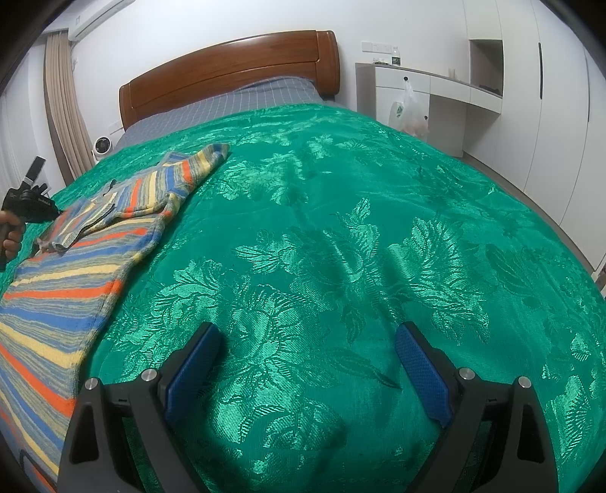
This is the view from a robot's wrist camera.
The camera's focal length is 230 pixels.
### Next: the surface at (476, 105) or the surface at (400, 280), which is closer to the camera?
A: the surface at (476, 105)
B: the surface at (400, 280)
B: the surface at (400, 280)

### Does the surface at (169, 102) appear deeper in the image than the surface at (280, 98)?
A: No
B: Yes
B: Yes

### What distance is the surface at (376, 100) from the camera at?
A: 127.0 centimeters
B: 185.8 centimeters
A: 127.0 centimeters

### How far is the surface at (328, 317) from me, looking through this camera?
A: 3.4 centimeters
B: 10.6 centimeters
C: 6.0 centimeters
D: 2.0 centimeters
B: 10.6 centimeters

